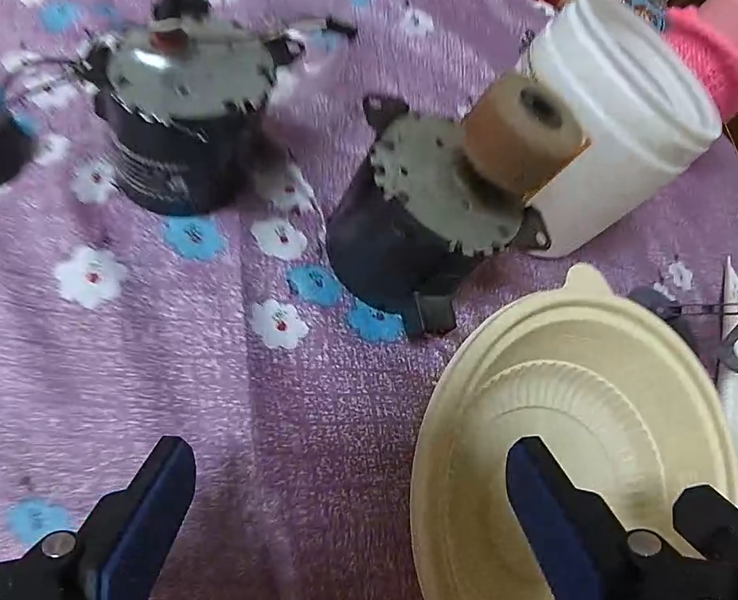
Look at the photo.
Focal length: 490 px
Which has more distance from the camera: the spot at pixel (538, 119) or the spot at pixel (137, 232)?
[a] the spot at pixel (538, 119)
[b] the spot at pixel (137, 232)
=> [b] the spot at pixel (137, 232)
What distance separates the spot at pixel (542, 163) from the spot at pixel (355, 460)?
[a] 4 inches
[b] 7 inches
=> [a] 4 inches
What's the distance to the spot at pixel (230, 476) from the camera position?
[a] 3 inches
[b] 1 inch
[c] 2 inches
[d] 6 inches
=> [d] 6 inches
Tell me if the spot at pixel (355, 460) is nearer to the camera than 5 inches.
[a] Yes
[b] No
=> [b] No
